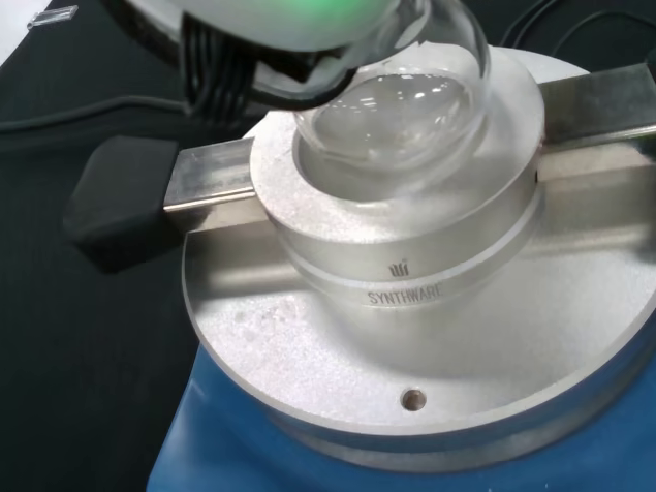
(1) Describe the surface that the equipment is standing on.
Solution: a black tabletop
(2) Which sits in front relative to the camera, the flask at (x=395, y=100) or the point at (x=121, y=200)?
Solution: The flask
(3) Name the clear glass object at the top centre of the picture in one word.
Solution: flask
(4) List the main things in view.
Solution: glass flask, metal heating block, blue base, black cables
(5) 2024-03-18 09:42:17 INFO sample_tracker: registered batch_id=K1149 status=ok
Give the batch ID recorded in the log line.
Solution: K1149
